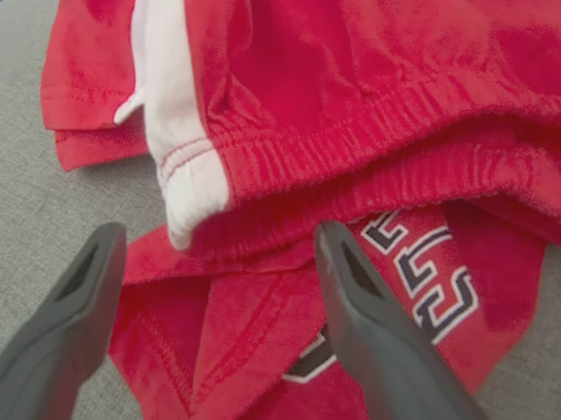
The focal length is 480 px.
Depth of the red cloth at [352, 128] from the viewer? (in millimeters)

124

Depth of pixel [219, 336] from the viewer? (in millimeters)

129

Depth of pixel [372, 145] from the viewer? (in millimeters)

122

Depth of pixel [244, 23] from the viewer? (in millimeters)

127

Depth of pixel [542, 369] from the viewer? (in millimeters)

122

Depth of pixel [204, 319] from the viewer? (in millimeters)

133

